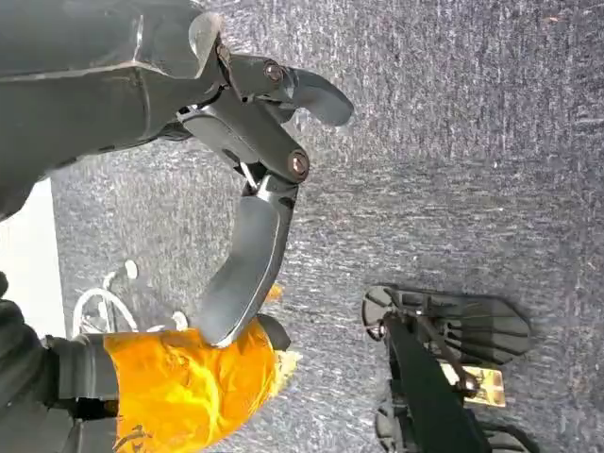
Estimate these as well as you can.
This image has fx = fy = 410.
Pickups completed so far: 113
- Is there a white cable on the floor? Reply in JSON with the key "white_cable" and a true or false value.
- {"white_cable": true}
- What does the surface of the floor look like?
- mottled grey, like carpet
- The point at <308, 398> from the carpet at pixel <492, 142>, distance? No need to be exact.
- approximately 549 mm
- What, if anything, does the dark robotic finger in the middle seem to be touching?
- a bright orange wrapping or cloth
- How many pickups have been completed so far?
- 113 pickups
